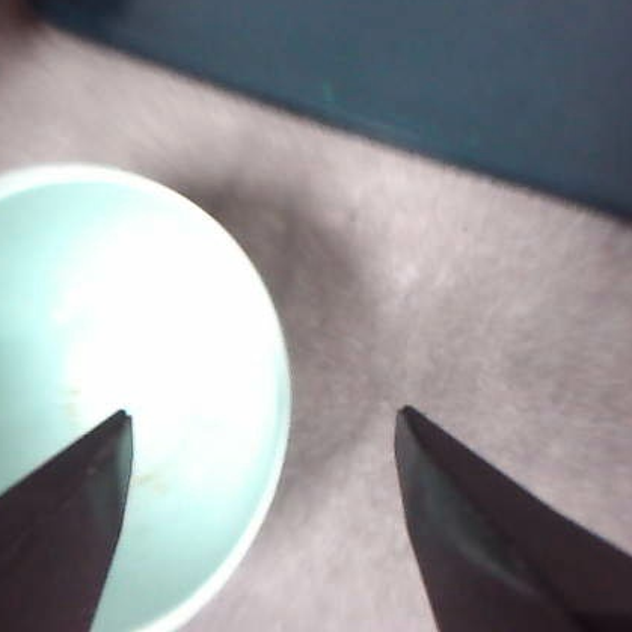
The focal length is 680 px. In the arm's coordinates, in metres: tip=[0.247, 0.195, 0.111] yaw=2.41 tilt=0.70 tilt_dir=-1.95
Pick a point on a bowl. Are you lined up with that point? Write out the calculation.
Bowl: at (64, 296)
Where the gripper would land if it went straight down: (343, 446)
Gap right in the picture ≈ -0.087 m
Gap up in the picture ≈ 0.046 m
Picture right, in the arm's axes = (cos(yaw), sin(yaw)) = (cos(2.41), sin(2.41)) = (-0.744, 0.668)
Picture up, in the arm's axes = (-sin(yaw), cos(yaw)) = (-0.668, -0.744)
Move = gap right × picture right + gap up × picture up = -0.087 × (-0.744, 0.668) + 0.046 × (-0.668, -0.744) = (0.034, -0.092) m
Goal = tip + move = (0.247, 0.195) + (0.034, -0.092) = (0.281, 0.103) m
Length of the move = √(0.034² + (-0.092)²) = 0.098 m
Lined up (within 0.02 m)? 0.098 ≥ 0.02, so no
